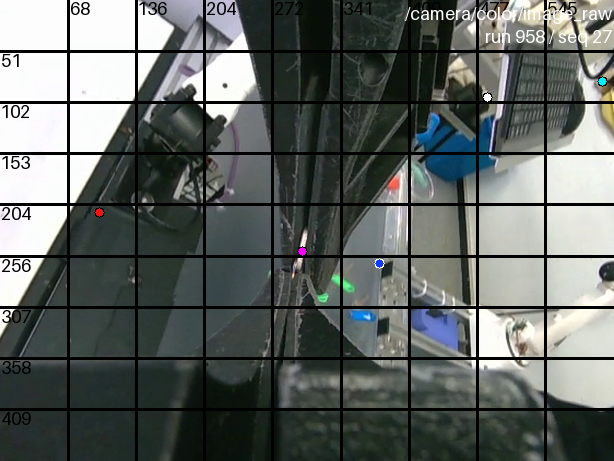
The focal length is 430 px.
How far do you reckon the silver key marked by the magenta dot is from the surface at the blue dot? around 70.9 centimetres
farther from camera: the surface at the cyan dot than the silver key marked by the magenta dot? yes
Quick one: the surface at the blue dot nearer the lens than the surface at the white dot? yes
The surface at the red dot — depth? around 52.7 centimetres
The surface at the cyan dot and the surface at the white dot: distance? around 164.0 centimetres
